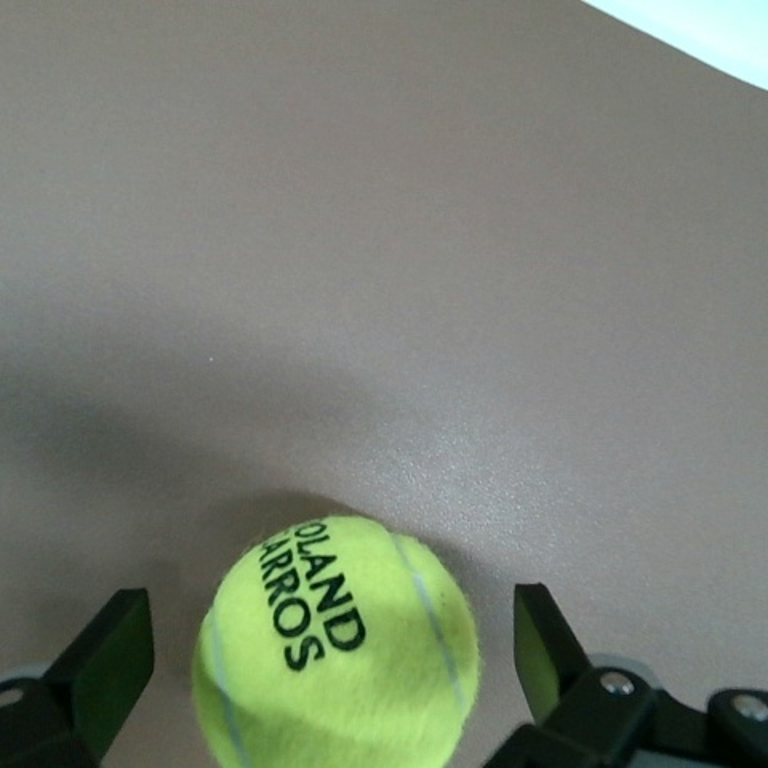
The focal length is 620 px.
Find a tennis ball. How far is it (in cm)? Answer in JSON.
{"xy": [336, 652], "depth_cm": 12.6}
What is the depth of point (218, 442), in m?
0.18
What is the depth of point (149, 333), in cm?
18.3
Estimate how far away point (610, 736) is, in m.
0.10
